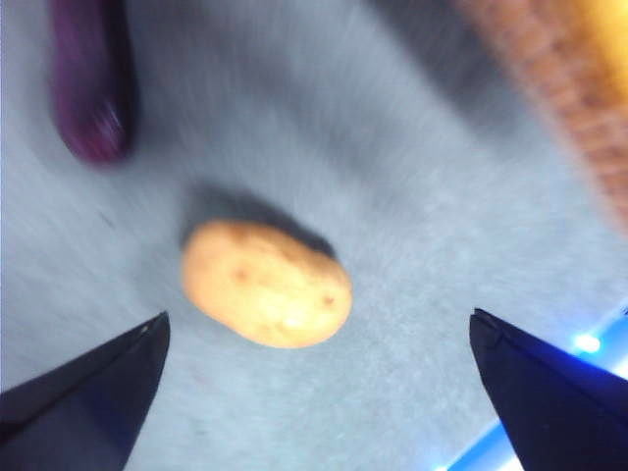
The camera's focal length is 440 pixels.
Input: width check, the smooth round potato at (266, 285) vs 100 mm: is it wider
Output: No
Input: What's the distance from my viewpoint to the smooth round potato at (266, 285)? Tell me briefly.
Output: Measured from the camera, the smooth round potato at (266, 285) is 22.0 cm away.
